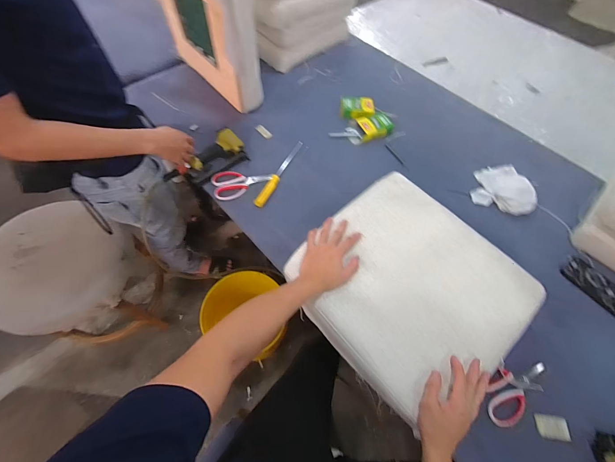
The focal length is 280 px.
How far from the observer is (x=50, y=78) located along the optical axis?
0.588 meters

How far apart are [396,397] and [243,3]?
38.75 inches

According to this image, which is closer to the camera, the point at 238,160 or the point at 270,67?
the point at 238,160

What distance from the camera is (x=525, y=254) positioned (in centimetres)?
82.9

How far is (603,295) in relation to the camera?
0.744 metres

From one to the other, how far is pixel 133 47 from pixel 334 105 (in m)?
1.099

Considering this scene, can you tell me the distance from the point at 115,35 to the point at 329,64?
1.092m

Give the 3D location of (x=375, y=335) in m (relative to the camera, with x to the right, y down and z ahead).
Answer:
(0.143, 0.218, 0.596)

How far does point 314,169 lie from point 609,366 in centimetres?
92.2

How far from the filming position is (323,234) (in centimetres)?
69.9

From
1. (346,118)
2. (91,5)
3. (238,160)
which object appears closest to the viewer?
(238,160)

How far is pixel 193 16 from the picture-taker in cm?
94.4

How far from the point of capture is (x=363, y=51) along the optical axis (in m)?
1.260

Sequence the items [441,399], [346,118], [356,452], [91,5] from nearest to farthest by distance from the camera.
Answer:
[441,399] < [346,118] < [356,452] < [91,5]

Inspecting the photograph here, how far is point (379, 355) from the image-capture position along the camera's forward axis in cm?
57.9

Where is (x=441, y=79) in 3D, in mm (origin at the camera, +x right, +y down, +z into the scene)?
(747, -846, 1585)

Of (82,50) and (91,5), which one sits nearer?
(82,50)

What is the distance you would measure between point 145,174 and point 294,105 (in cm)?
59.5

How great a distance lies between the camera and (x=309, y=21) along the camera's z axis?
1.107 meters

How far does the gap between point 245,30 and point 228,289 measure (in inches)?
34.60

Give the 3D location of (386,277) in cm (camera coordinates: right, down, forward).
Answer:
(18.4, 10.7, 65.7)

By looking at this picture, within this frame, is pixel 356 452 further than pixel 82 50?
Yes

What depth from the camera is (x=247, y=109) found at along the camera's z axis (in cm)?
103.6
